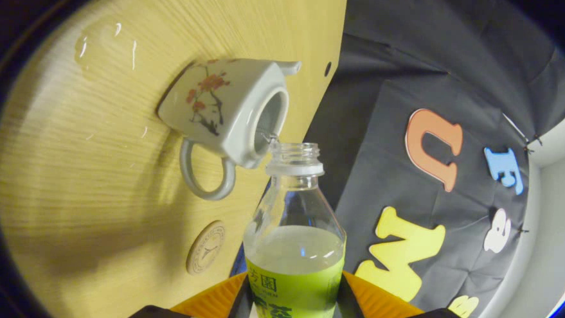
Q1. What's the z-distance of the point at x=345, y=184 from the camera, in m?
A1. 0.630 m.

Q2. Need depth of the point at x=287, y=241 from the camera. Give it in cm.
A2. 9.6 cm.

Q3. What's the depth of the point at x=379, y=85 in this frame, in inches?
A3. 29.3 in.

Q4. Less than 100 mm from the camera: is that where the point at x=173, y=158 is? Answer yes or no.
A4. No.

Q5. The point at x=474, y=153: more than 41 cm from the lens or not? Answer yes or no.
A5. Yes.

